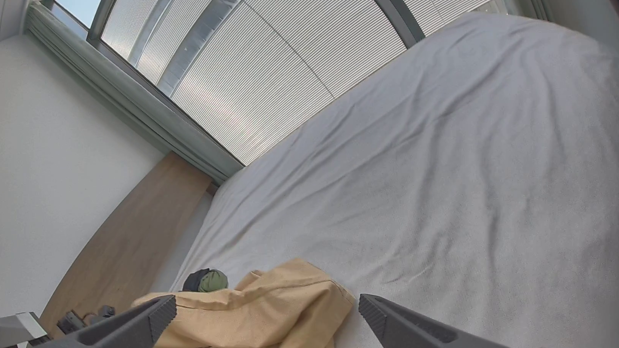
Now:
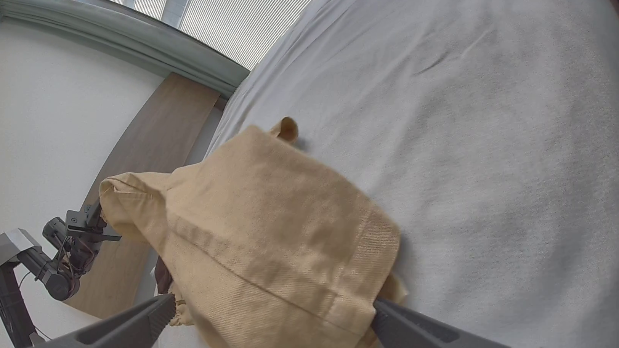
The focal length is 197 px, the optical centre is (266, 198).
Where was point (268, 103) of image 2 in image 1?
[273, 234]
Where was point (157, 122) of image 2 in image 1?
[153, 199]
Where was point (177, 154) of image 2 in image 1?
[167, 235]
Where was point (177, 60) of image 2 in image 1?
[179, 143]
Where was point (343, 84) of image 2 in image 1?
[339, 263]
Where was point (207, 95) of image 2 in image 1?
[200, 179]
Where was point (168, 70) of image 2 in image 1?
[168, 148]
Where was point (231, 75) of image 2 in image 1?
[225, 166]
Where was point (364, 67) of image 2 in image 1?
[354, 258]
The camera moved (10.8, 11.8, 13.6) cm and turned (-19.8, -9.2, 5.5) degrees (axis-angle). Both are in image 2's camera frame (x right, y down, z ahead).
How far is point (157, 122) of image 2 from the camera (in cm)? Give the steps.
Same point in image 1: (153, 199)
Lens distortion: too large to triangulate
Estimated depth ≈ 103.9 cm
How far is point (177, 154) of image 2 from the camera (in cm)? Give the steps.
Same point in image 1: (167, 235)
Lens distortion: too large to triangulate
Estimated depth ≈ 104.6 cm
